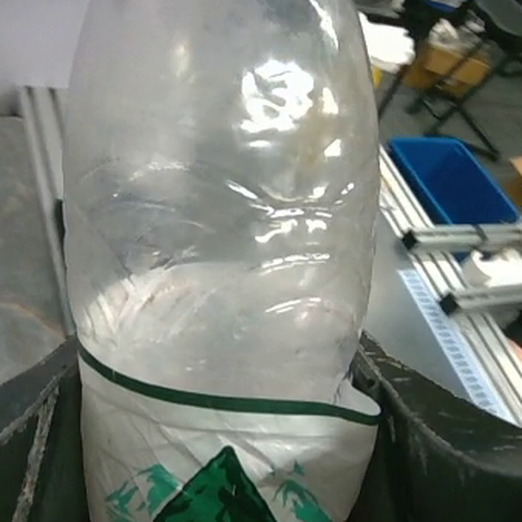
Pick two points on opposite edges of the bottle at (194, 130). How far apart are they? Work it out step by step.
Real span ≈ 5.0 cm
Endpoints: (69, 124), (377, 140)
Span in the image = √((377 − 69)² + (140 − 124)²) = 308 px
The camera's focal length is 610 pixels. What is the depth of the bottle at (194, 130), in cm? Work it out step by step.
Distance from the camera = focal length × real span ÷ span in the image = 610 × 5.0 ÷ 308 = 9.9 cm
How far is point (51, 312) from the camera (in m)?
0.607
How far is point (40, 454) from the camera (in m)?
0.078
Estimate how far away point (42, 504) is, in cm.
7.8
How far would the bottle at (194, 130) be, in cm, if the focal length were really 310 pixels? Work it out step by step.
Distance from the camera = focal length × real span ÷ span in the image = 310 × 5.0 ÷ 308 = 5.0 cm
